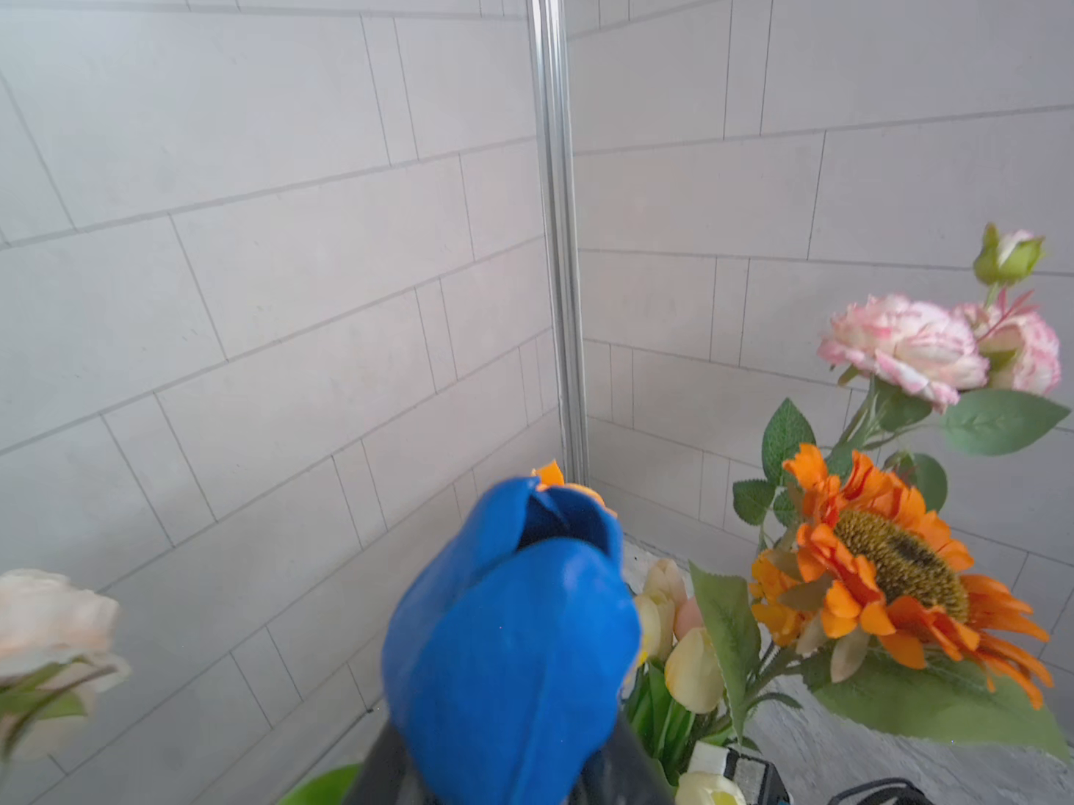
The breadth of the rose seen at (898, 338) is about 1.9 inches.
